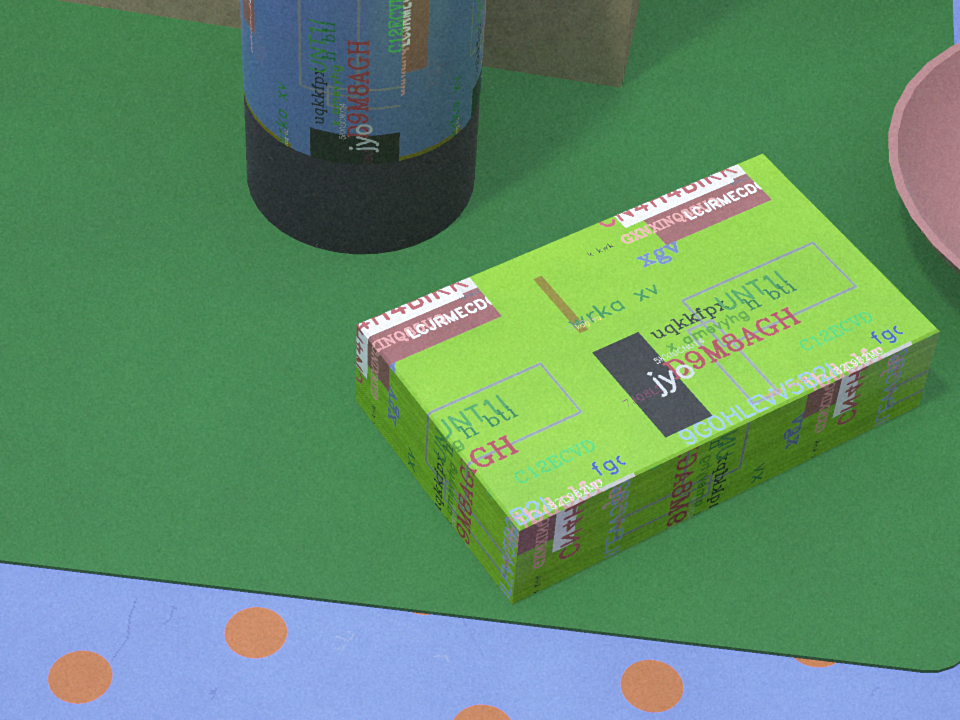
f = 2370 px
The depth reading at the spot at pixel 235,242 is 765mm.
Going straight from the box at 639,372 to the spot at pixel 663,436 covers 25mm.
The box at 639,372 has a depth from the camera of 688mm.
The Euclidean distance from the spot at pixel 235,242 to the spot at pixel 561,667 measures 190mm.
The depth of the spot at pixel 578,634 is 670mm.
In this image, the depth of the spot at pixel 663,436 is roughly 672mm.
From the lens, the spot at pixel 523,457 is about 664mm away.
